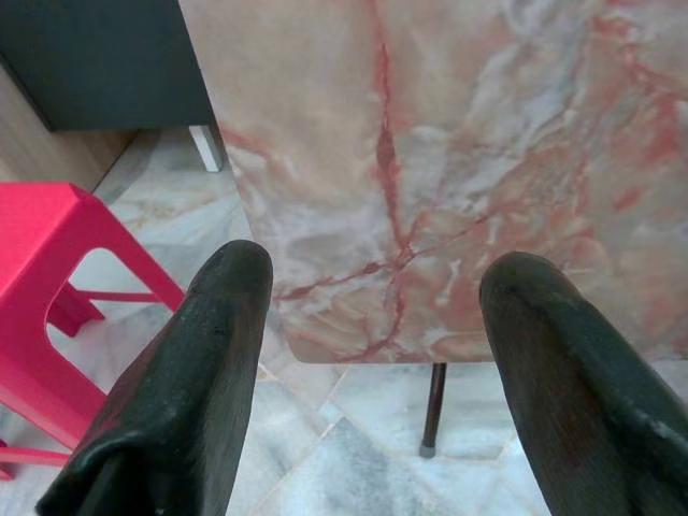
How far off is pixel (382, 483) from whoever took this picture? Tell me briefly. 70.7 cm.
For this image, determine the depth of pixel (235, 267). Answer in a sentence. I'd estimate 8.9 cm.
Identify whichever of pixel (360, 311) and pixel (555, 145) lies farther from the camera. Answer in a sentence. It would be pixel (360, 311).
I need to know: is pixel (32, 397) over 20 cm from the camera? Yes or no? Yes
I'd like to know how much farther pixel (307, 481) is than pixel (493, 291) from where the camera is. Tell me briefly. 62.7 cm farther.
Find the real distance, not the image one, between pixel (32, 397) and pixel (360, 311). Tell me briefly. About 41.1 cm apart.
